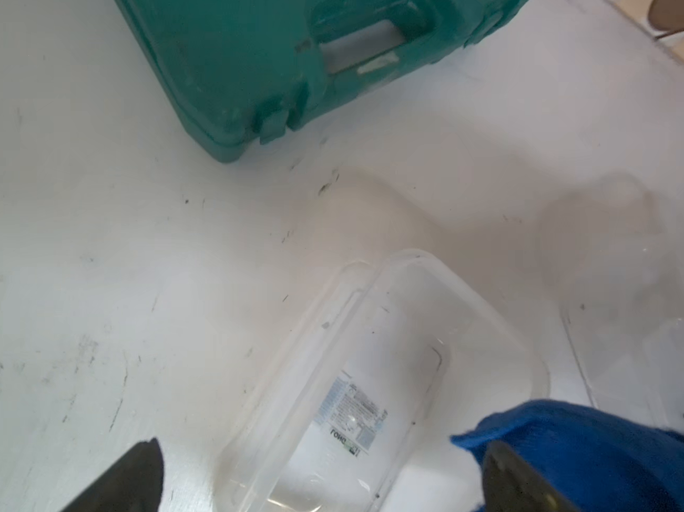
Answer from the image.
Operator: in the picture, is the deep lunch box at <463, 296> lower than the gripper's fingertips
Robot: No.
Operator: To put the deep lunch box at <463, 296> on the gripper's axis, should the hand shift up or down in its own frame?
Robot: The gripper should go down.
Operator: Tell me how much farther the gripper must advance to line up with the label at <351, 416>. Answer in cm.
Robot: Close to 9.6 cm.
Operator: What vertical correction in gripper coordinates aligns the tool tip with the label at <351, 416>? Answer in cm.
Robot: Go 9.4 cm down.
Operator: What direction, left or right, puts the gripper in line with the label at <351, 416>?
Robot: right
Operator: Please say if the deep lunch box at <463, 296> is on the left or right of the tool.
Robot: Right.
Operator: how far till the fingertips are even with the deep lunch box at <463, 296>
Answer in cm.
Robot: Roughly 15.6 cm.
